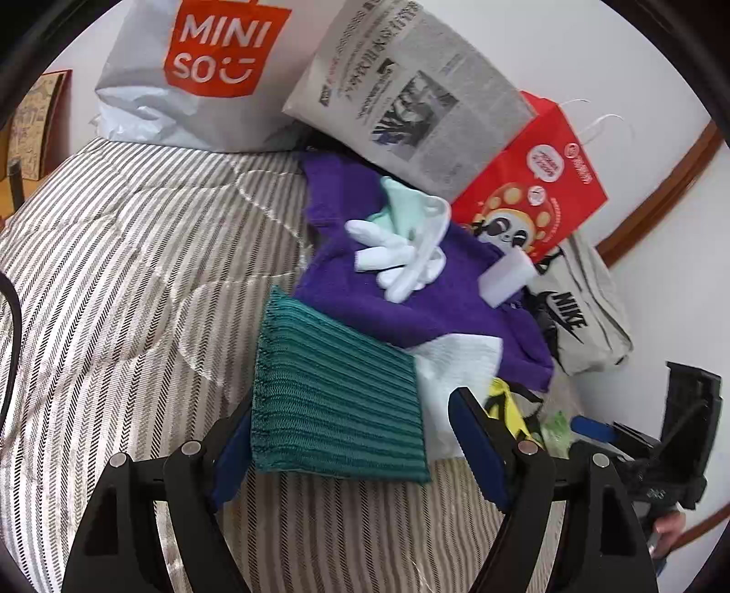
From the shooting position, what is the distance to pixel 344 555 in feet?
0.354

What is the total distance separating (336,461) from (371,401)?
0.038m

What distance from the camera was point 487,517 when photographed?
170mm

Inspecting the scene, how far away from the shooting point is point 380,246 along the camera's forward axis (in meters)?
0.233

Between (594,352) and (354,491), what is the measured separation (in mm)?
552

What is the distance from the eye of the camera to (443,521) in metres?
0.149

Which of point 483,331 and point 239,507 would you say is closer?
point 239,507

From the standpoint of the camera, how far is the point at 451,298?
0.991ft

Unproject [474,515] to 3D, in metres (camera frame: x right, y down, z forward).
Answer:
(0.089, 0.155, 0.165)

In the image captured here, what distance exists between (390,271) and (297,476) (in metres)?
0.171

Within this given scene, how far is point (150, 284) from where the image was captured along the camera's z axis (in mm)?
128

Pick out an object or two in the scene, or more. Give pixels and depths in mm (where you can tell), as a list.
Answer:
- white sponge block (506, 278): 327 mm
- folded teal ribbed cloth (337, 401): 123 mm
- white paper towel (456, 365)
- striped bedspread (137, 283): 123 mm
- Miniso bag (196, 68)
- purple towel (410, 310)

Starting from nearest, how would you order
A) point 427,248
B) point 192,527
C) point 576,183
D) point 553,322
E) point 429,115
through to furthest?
point 192,527
point 427,248
point 429,115
point 576,183
point 553,322

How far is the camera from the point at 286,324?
128 mm

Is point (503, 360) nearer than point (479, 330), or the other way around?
point (503, 360)

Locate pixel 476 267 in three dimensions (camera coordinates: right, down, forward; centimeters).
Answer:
(17.8, -7.6, 39.9)

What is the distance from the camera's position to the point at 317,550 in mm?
104
